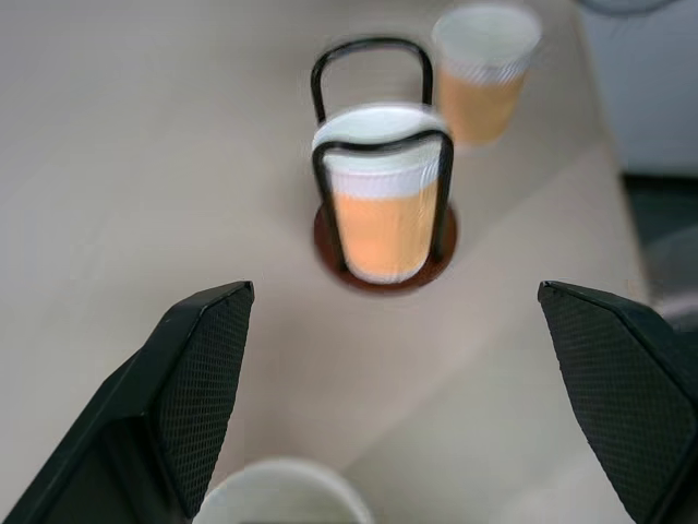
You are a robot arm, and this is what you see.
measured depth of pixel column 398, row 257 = 10.1 inches
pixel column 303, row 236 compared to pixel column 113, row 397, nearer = pixel column 113, row 397
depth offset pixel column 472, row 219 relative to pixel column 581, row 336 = 9.0 inches
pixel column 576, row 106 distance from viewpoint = 14.2 inches
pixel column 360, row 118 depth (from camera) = 8.3 inches
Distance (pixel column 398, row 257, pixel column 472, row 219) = 3.5 inches
